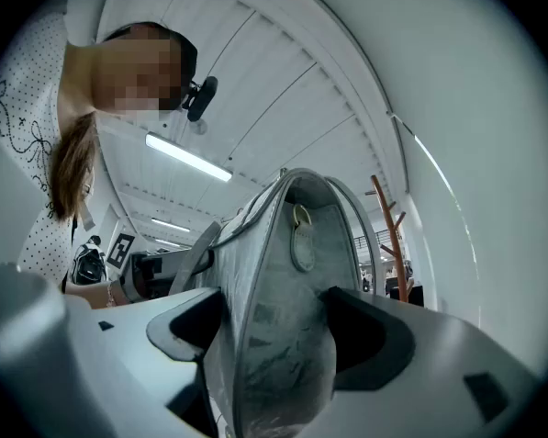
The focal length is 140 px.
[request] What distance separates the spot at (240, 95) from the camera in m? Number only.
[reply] 1.17
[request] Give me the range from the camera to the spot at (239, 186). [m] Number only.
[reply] 2.39
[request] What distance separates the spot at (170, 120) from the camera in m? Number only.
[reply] 1.31
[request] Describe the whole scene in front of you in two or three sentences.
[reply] A pale grey bag with a hanging tag stands upright between the gripper's jaws. At the upper left is a person with a ponytail in a spotted top, their face blurred out, and another person is partly visible further back. The room has a white ceiling with strip lights, and a reddish-brown wooden stand with pegs is on the right.
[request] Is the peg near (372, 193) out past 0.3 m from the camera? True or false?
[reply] True
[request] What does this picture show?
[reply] It shows a wide-angle view of a light grey bag between the jaws of your gripper, in a white-ceilinged room with a person at the left and a wooden stand at the right.
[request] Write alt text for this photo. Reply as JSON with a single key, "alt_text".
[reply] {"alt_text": "Fisheye view from a gripper of a pale grey bag between its jaws, with a person at the left and a white ceiling with strip lights above."}
